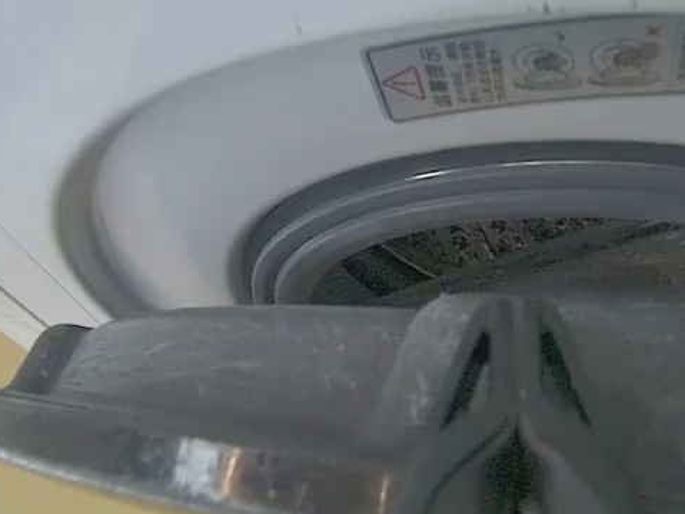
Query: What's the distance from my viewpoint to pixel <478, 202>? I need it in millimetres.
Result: 203 mm
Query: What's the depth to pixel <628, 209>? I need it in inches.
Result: 7.5 in
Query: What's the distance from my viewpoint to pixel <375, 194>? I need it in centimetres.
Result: 21.5 cm
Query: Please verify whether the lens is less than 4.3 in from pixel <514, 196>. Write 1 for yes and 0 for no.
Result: 0
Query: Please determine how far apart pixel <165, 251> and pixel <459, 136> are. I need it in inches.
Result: 5.5 in
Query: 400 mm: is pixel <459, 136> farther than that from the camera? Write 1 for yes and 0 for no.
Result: 0
